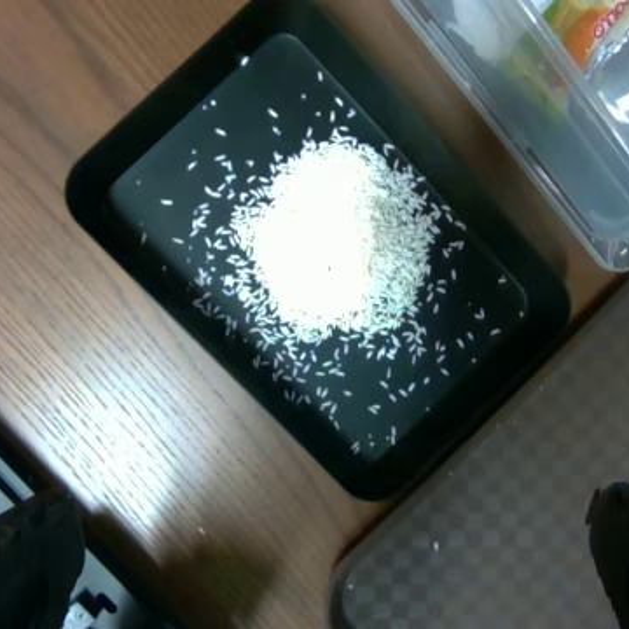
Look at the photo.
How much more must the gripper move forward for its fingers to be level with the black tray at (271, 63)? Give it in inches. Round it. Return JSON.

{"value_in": 13}

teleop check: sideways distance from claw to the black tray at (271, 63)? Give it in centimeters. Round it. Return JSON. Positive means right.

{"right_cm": -4}

